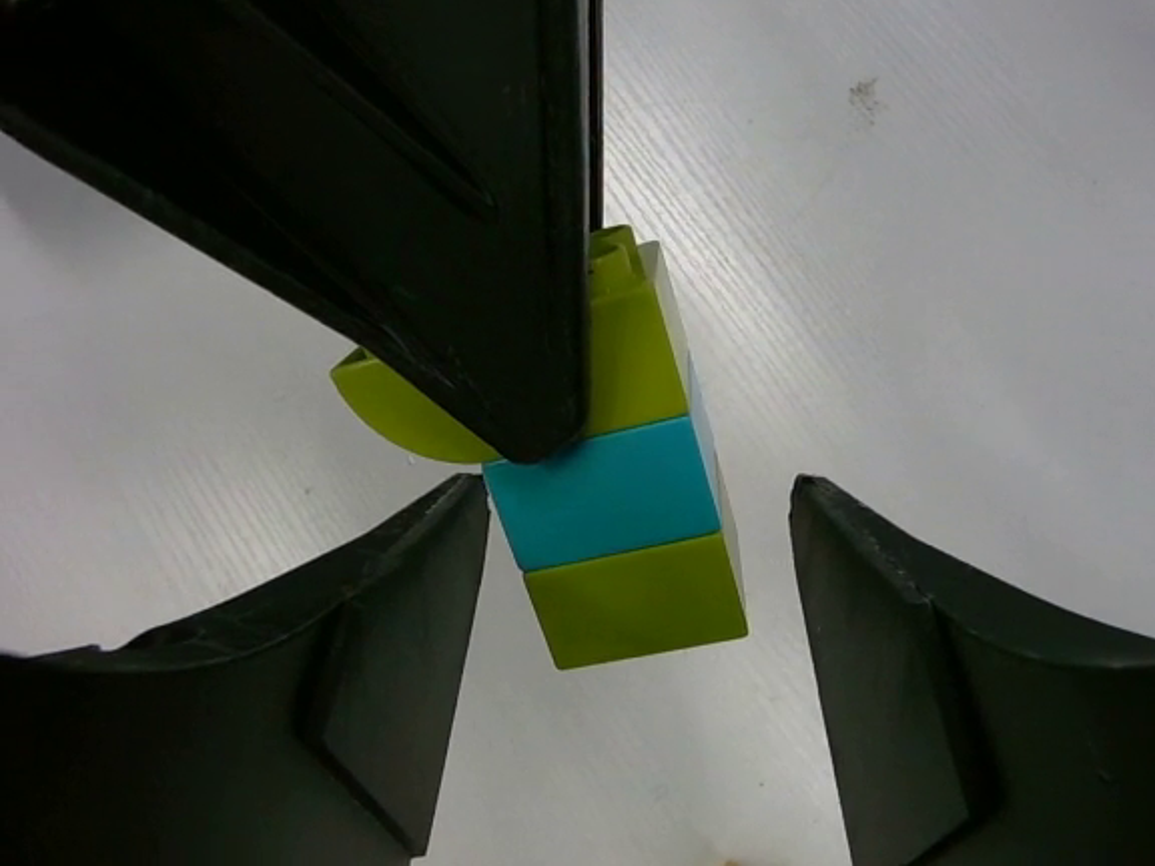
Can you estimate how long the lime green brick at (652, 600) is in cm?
~3.1 cm
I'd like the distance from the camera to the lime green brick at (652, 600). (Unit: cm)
~12.1 cm
